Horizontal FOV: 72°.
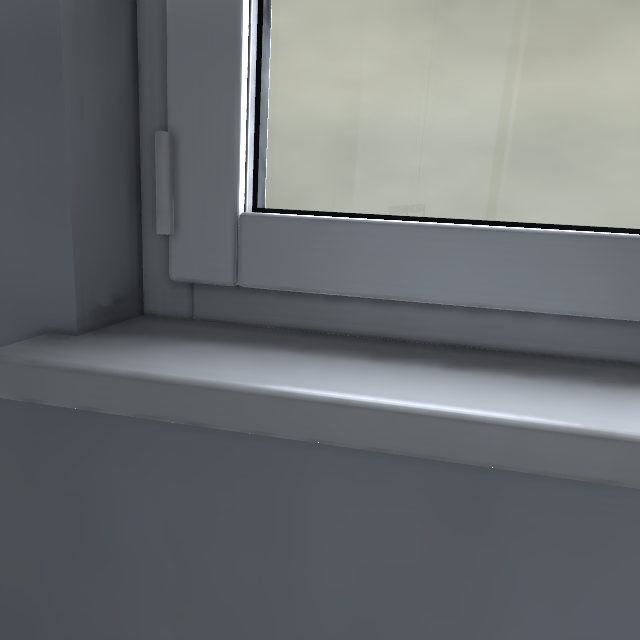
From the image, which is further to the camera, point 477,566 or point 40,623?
point 40,623

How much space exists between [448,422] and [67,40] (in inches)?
13.60

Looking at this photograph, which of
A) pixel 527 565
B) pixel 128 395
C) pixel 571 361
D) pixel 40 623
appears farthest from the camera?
pixel 40 623

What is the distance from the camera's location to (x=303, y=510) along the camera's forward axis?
326 mm

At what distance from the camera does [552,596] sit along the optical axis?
30.5 centimetres

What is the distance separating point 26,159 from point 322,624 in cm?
41.0

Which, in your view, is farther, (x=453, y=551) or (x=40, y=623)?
(x=40, y=623)

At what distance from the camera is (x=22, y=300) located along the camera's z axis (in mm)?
334

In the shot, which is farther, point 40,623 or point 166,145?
point 40,623

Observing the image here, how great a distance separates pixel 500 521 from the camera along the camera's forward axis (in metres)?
0.301

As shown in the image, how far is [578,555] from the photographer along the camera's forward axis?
296mm

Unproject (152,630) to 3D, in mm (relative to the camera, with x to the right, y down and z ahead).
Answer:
(-143, 265, 375)

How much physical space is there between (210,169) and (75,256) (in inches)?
4.79

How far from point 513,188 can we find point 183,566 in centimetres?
192.1

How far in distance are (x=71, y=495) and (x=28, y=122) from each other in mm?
287

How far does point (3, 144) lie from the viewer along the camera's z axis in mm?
312

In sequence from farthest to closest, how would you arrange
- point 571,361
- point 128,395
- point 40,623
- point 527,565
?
point 40,623, point 571,361, point 527,565, point 128,395

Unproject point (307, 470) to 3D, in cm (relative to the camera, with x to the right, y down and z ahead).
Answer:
(-0.9, 10.9, 31.9)

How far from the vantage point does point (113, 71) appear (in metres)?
0.344

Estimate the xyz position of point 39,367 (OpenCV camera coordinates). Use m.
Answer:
(-0.174, 0.029, 0.272)

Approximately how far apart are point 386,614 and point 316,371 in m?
0.201

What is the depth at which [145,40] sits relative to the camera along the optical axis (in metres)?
0.364

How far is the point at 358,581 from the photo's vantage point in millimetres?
330
